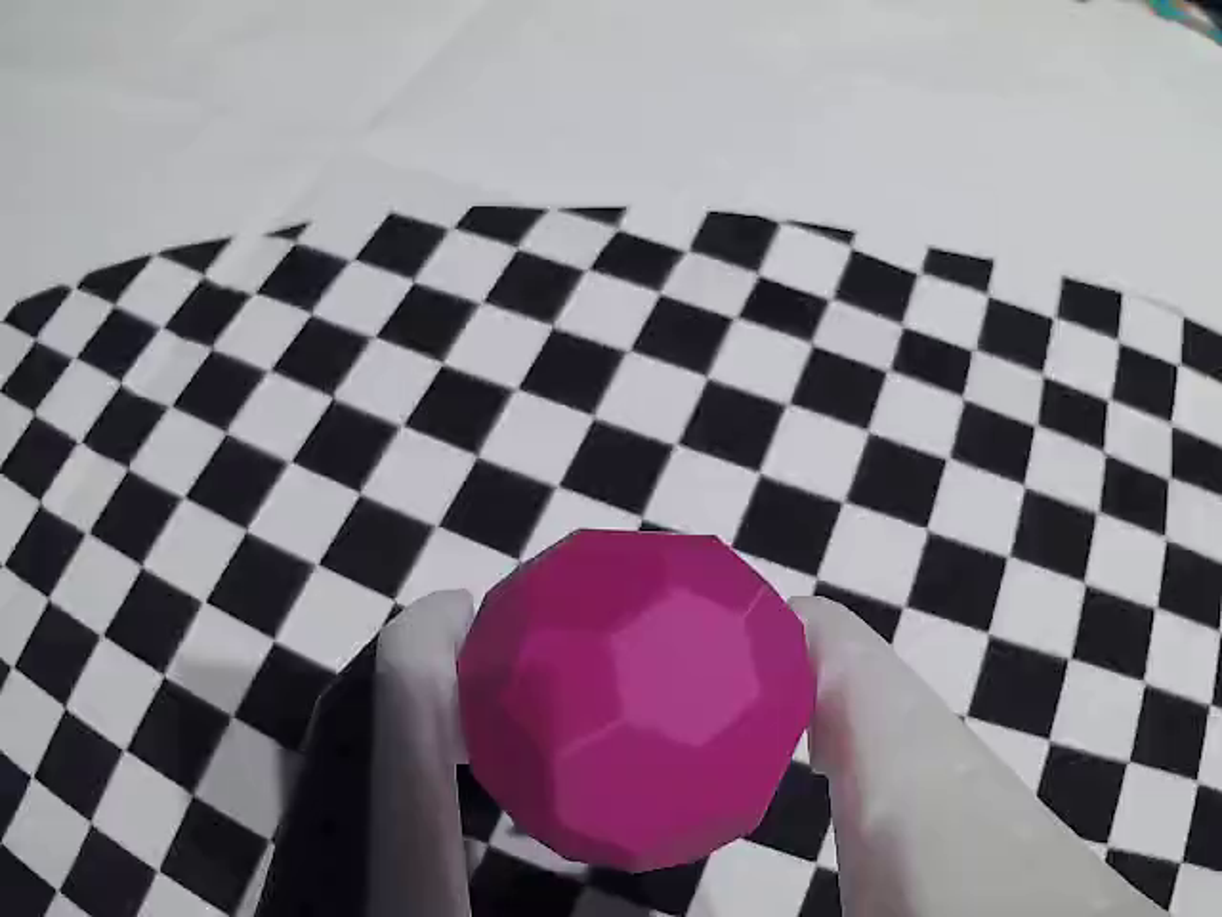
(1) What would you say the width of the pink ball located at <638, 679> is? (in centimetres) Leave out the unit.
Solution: 3.5
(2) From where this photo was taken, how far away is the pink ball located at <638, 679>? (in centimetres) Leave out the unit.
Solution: 9.2
